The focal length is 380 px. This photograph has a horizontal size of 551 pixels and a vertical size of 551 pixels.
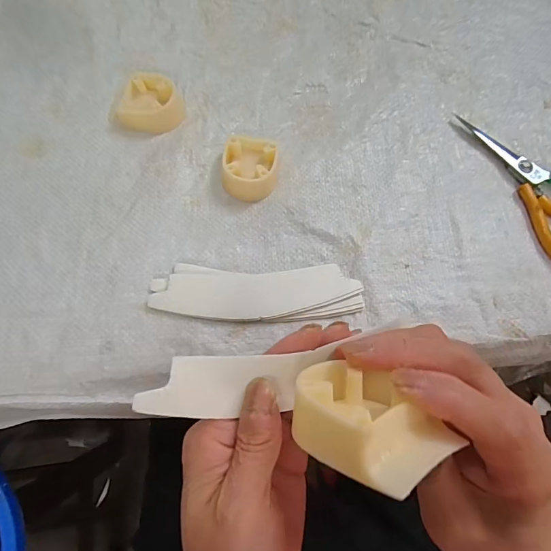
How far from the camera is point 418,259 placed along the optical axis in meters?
0.312

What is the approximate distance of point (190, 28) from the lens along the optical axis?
0.382 meters

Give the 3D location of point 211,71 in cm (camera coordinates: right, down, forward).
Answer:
(-6.1, -19.6, 36.4)

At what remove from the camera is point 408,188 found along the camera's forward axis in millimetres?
332

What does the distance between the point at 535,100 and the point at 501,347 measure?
253 millimetres

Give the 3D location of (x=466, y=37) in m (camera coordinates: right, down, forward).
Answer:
(0.199, -0.248, 0.394)

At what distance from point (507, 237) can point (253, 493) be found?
0.290 m

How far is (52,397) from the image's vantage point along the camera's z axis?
0.269 m

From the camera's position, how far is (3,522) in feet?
1.030

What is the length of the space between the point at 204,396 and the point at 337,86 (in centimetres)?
32.2

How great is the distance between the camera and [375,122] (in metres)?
0.352

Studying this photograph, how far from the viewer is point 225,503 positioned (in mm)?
153

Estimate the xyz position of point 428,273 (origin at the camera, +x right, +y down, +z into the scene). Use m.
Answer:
(0.125, -0.001, 0.309)

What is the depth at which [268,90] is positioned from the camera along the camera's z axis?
0.360m

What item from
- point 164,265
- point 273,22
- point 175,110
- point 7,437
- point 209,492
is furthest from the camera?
point 7,437

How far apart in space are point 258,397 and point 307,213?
18.8cm

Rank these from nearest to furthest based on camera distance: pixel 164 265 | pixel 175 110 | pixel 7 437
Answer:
pixel 164 265, pixel 175 110, pixel 7 437

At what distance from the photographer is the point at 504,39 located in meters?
0.397

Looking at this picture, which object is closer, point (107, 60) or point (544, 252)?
point (544, 252)

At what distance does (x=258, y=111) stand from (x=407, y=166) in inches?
5.74

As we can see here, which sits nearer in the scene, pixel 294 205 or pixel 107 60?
pixel 294 205

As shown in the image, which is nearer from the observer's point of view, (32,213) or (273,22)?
(32,213)

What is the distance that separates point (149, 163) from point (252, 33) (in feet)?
0.591
